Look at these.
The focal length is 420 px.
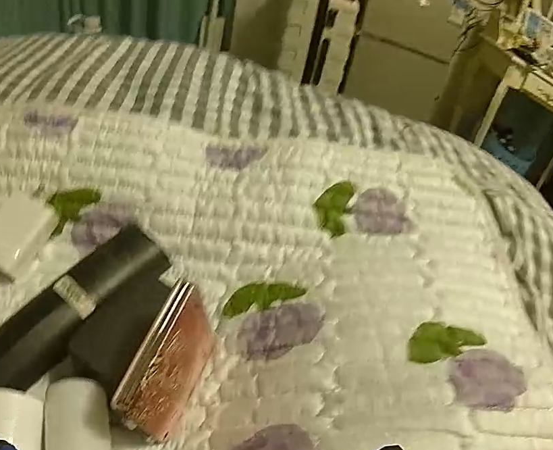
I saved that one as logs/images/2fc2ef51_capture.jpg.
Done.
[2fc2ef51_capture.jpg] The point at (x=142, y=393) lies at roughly 14.8 centimeters from the camera.
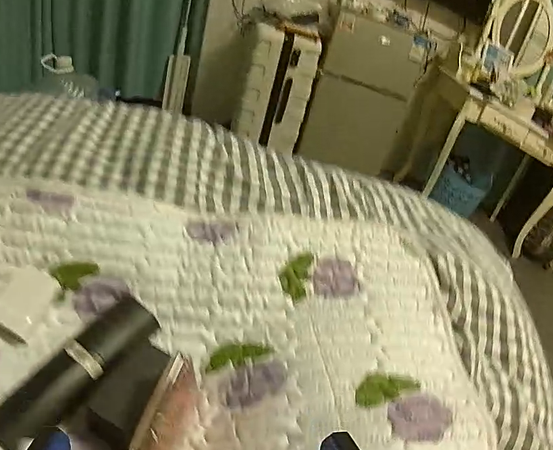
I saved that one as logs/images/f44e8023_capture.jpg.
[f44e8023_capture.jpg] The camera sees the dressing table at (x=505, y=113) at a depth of 158.5 centimeters.
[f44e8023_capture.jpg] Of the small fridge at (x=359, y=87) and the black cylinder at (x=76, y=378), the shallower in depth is the black cylinder.
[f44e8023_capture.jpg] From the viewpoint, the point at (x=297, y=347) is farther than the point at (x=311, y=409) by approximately 4.8 centimeters.
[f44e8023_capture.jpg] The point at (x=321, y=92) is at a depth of 167.4 centimeters.
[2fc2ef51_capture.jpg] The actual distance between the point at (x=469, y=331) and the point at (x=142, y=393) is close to 17.2 centimeters.
